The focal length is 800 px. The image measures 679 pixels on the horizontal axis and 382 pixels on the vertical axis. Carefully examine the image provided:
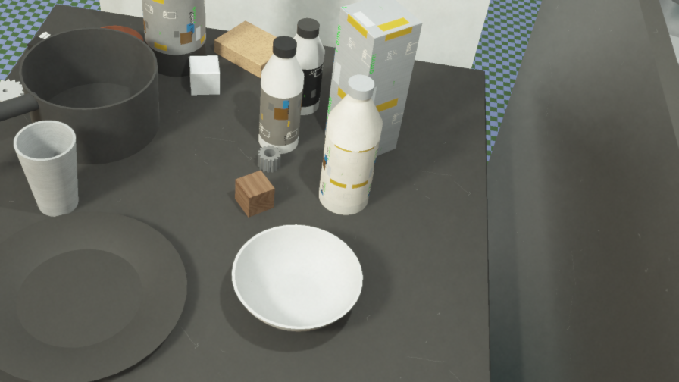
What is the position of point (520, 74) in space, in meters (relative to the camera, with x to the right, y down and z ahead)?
(0.284, -0.182, 1.252)

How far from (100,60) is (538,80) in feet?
2.01

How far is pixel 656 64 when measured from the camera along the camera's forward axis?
0.68 metres

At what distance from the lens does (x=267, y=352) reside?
866mm

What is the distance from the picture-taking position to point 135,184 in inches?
40.01

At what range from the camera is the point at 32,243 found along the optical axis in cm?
92.1

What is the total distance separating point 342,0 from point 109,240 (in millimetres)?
697

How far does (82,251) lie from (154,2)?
36.5cm

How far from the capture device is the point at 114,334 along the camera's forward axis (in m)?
0.86

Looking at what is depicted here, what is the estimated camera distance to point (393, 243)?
993mm

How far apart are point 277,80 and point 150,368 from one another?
15.02 inches

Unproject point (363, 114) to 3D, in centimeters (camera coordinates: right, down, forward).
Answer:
(2.7, -8.8, 91.6)

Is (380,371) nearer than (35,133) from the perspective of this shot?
Yes

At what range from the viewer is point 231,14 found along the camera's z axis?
1.49 meters

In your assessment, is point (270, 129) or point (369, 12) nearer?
point (369, 12)

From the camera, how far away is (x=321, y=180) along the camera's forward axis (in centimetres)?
100.9

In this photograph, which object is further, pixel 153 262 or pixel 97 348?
pixel 153 262
